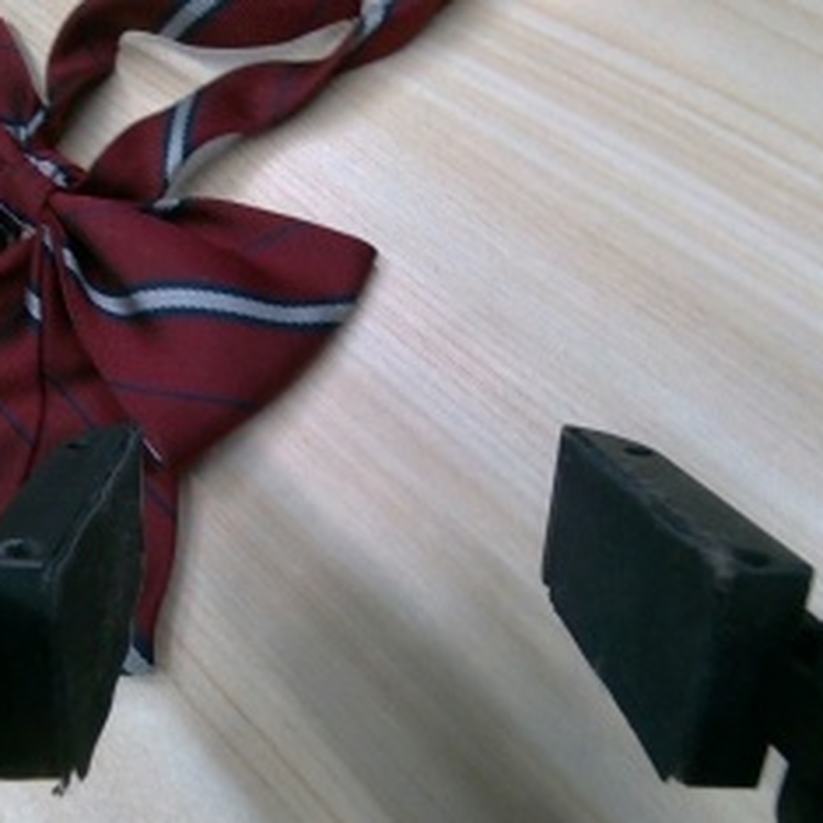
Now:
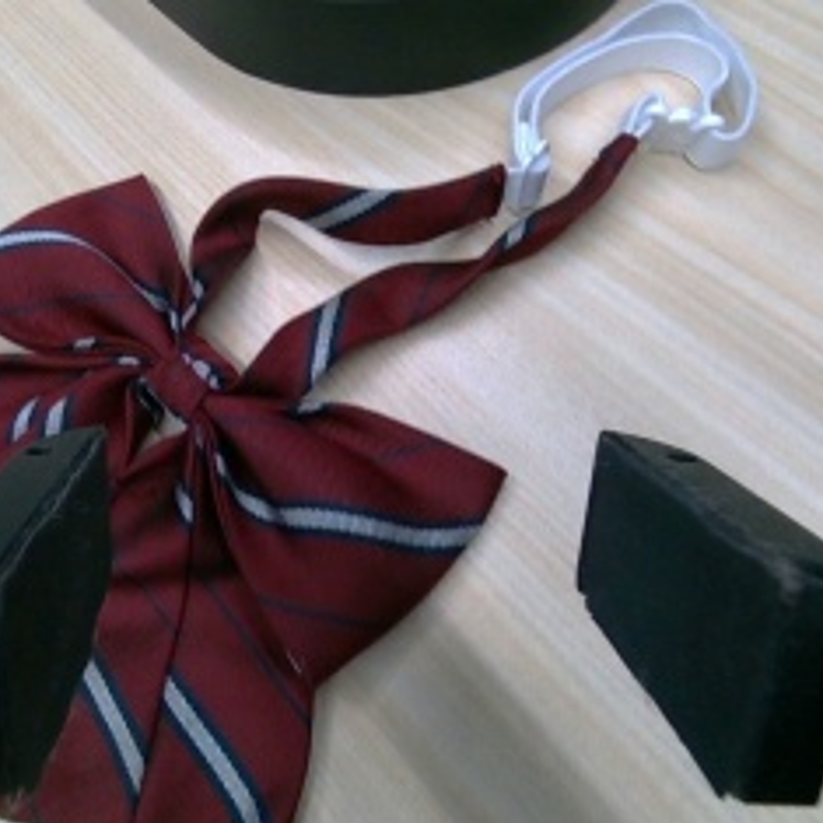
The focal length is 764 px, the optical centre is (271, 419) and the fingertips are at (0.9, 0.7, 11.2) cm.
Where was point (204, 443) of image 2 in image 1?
[52, 240]
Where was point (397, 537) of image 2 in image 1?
[262, 315]
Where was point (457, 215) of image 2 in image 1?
[313, 5]
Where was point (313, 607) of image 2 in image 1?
[172, 389]
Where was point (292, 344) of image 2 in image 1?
[144, 144]
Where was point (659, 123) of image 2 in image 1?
out of view
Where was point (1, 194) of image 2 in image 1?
out of view
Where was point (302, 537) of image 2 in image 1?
[159, 322]
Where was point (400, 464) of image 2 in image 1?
[265, 251]
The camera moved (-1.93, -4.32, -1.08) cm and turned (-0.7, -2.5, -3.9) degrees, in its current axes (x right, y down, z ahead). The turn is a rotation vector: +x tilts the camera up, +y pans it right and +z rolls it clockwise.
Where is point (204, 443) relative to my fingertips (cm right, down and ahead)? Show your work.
In image 1: (52, 240)
Lens distortion: small
Corrected for the turn = (52, 240) rotated by (0.7, 2.5, 3.9) degrees = (100, 219)
Disparity in y = 219 − 443 = -224 px
Pixels from centre = 219 − 419 = -200 px
Depth = (focal length × move down − pixels from centre × move ahead) ÷ disparity = (764 × (-4.32) − (-200) × (-1.08)) ÷ (-224) = (-3300.48 − 216) ÷ (-224) = -3516.48 ÷ (-224) = 15.7 cm
Right of the camera = (x − centre x) × depth ÷ focal length = (204 − 271) × 15.7 ÷ 764 = -1.4 cm
Down from the camera = (y − centre y) × depth ÷ focal length = (443 − 419) × 15.7 ÷ 764 = 0.5 cm
From the fingertips = (right, down, depth) − fingertips = (-1.4, 0.5, 15.7) − (0.9, 0.7, 11.2) = (-2.3, -0.2, 4.5) cm
Between the fingers? no
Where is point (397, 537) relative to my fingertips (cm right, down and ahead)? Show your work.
In image 1: (262, 315)
Lens distortion: small
Corrected for the turn = (262, 315) rotated by (0.7, 2.5, 3.9) degrees = (303, 306)
Disparity in y = 306 − 537 = -231 px
Pixels from centre = 306 − 419 = -113 px
Depth = (focal length × move down − pixels from centre × move ahead) ÷ disparity = (764 × (-4.32) − (-113) × (-1.08)) ÷ (-231) = (-3300.48 − 122.04) ÷ (-231) = -3422.52 ÷ (-231) = 14.8 cm
Right of the camera = (x − centre x) × depth ÷ focal length = (397 − 271) × 14.8 ÷ 764 = 2.4 cm
Down from the camera = (y − centre y) × depth ÷ focal length = (537 − 419) × 14.8 ÷ 764 = 2.3 cm
From the fingertips = (right, down, depth) − fingertips = (2.4, 2.3, 14.8) − (0.9, 0.7, 11.2) = (1.5, 1.6, 3.6) cm
Between the fingers? no
